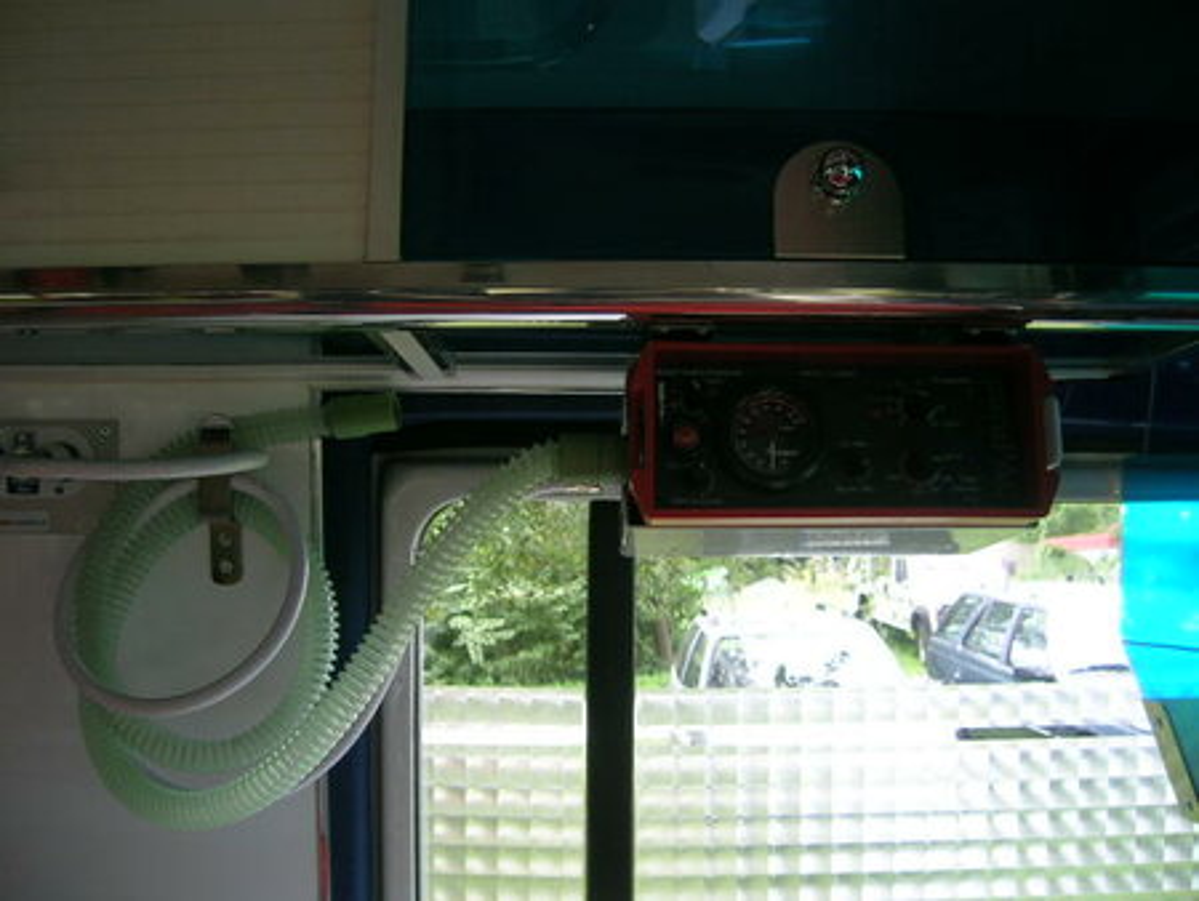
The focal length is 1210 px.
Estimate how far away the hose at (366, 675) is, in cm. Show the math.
Edges: (560, 436), (176, 827)
Actual size ≈ 34.9 cm
Apparent size = sqrt((560 - 176)^2 + (827 - 436)^2) = 548 px
Distance from the camera = focal length * actual size / apparent size = 1210 * 34.9 / 548 = 77.1 cm
